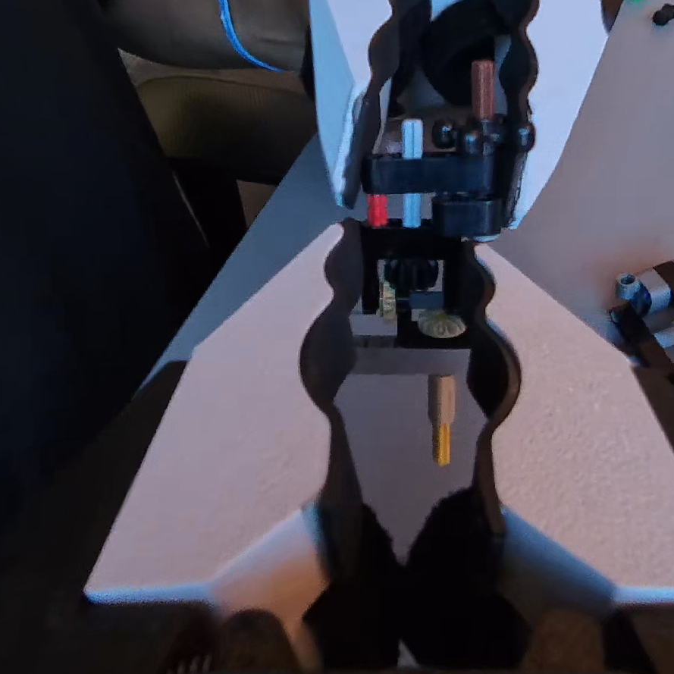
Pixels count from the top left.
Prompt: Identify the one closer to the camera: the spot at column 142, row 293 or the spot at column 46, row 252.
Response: The spot at column 46, row 252 is closer.

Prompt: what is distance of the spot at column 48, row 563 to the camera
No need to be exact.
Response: 7 cm from the camera.

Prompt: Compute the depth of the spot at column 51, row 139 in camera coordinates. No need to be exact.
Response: 27 cm, roughly.

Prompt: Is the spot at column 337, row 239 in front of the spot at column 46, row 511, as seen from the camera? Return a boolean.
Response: false

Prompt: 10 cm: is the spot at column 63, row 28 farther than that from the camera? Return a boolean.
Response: true

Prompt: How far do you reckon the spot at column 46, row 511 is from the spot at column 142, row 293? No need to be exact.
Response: About 25 cm apart.

